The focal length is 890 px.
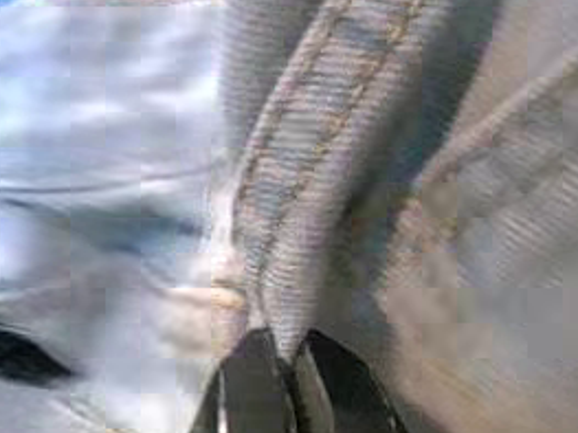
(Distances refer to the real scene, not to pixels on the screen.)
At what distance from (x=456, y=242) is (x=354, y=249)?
0.038ft

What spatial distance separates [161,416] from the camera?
13.7 centimetres

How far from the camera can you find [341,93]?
0.091 metres

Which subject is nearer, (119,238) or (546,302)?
(546,302)

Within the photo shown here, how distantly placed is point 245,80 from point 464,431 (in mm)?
47

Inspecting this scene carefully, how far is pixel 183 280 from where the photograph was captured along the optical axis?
5.34 inches

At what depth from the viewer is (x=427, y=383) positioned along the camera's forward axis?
0.101 metres

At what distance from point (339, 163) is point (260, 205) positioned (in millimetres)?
10

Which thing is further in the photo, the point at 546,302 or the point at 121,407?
the point at 121,407

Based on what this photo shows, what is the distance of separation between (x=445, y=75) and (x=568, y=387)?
3.6cm

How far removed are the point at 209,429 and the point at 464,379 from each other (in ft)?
0.104

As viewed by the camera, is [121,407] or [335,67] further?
[121,407]

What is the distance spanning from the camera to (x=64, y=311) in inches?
6.49

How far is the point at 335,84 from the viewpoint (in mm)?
91

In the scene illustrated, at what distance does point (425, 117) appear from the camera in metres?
0.094

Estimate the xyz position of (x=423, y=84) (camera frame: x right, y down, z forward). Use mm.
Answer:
(13, -13, 91)

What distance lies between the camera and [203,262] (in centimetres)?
13.2

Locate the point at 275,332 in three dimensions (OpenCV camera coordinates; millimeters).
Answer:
(-2, 13, 101)

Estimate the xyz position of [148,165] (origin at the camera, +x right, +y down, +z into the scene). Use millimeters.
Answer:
(-24, -9, 148)

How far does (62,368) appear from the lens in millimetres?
173

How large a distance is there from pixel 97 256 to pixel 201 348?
0.041 meters
